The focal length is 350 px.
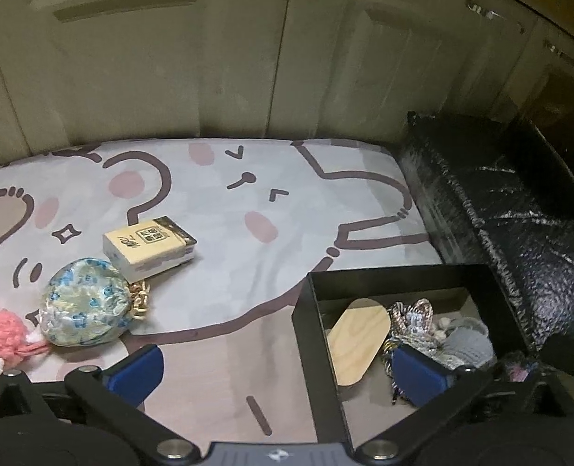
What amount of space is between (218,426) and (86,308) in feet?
0.469

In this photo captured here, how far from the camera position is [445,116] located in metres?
0.442

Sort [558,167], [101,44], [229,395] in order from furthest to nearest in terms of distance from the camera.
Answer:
[558,167], [101,44], [229,395]

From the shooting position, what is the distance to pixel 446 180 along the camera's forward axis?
1.217 feet

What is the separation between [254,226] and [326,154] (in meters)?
0.162

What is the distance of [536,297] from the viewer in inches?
10.95

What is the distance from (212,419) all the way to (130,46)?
38.4 cm

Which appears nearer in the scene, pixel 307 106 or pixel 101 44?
pixel 101 44

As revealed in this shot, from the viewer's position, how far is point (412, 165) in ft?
1.444

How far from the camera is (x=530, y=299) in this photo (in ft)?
0.909

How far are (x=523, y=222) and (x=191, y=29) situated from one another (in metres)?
0.425

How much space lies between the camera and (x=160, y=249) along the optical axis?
0.940 feet

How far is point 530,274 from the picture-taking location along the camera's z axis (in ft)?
0.958

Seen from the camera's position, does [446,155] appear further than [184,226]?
Yes

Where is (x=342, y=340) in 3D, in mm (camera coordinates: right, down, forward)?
(46, 87, 272)

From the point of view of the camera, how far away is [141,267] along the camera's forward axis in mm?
272

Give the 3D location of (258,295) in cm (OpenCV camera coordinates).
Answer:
(-2.6, 5.7, 31.4)

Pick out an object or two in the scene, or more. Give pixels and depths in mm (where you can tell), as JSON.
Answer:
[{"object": "blue-floral pouch", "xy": [85, 304], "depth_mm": 247}, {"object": "black open box", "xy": [316, 300]}, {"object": "cartoon-print mat", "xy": [232, 216], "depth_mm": 372}, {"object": "beige small box", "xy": [148, 246], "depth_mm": 283}]
